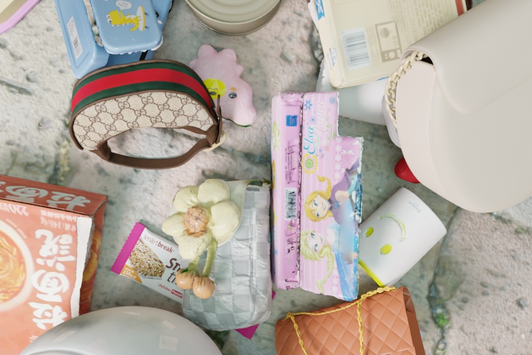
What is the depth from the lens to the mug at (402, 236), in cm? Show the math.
Opposite edges: (427, 205), (363, 269)
Physical size across the line of sight ~ 11.2 cm
Size in pixels = sqrt((427 - 363)**2 + (269 - 205)**2) = 91 px
Focal length ~ 540 px
Distance from the camera = focal length * physical size / size in pixels = 540 * 11.2 / 91 = 66.5 cm
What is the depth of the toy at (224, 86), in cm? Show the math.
Opposite edges: (202, 45), (253, 123)
Physical size across the line of sight ~ 11.1 cm
Size in pixels = sqrt((253 - 202)**2 + (123 - 45)**2) = 93 px
Distance from the camera = focal length * physical size / size in pixels = 540 * 11.1 / 93 = 64.5 cm
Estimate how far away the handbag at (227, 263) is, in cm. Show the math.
Opposite edges: (217, 179), (217, 330)
Physical size across the line of sight ~ 17.1 cm
Size in pixels = 330 - 179 = 151 px
Distance from the camera = focal length * physical size / size in pixels = 540 * 17.1 / 151 = 61.2 cm
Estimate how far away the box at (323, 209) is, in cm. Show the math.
Opposite edges: (316, 92), (316, 292)
Physical size across the line of sight ~ 22.9 cm
Size in pixels = 292 - 92 = 200 px
Distance from the camera = focal length * physical size / size in pixels = 540 * 22.9 / 200 = 61.8 cm
